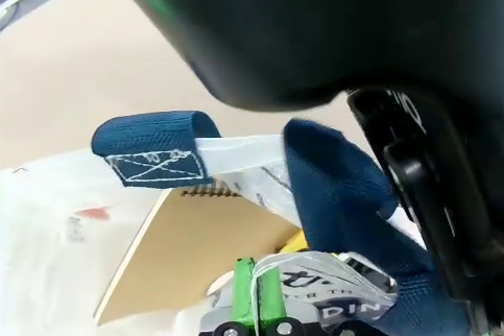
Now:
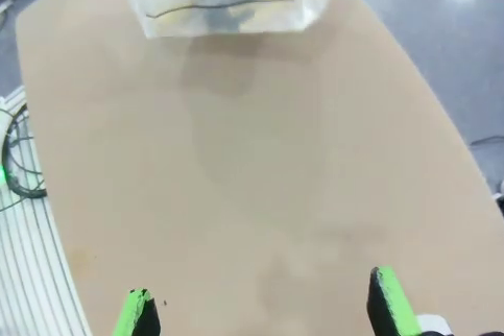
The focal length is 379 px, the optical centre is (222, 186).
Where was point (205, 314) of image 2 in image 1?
out of view
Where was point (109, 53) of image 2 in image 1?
[89, 115]
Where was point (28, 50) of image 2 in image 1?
[0, 87]
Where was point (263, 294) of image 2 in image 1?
out of view
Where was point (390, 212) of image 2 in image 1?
out of view
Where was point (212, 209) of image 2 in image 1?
out of view
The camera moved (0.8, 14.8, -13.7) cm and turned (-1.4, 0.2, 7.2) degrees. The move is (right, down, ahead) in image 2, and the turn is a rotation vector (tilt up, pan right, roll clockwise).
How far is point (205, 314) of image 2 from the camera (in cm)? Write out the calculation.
Match in image 1: out of view, so can't triangulate
Depth ≈ 47.7 cm
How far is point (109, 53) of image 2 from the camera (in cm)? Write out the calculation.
Match in image 1: (89, 115)
Lens distortion: too large to triangulate
Depth ≈ 61.2 cm
